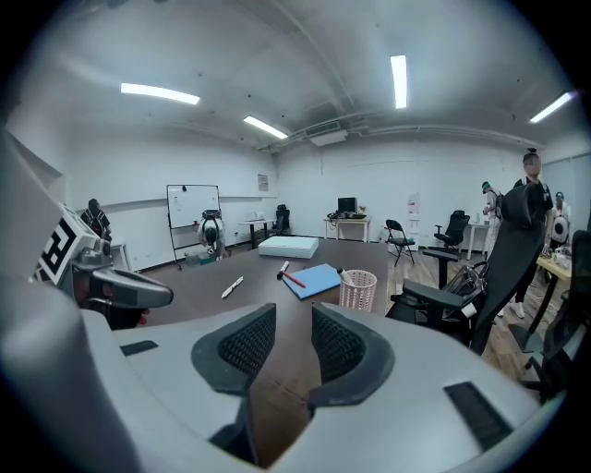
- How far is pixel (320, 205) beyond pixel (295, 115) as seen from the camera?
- 1.15 meters
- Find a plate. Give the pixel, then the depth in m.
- no plate visible
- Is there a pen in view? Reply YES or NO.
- YES
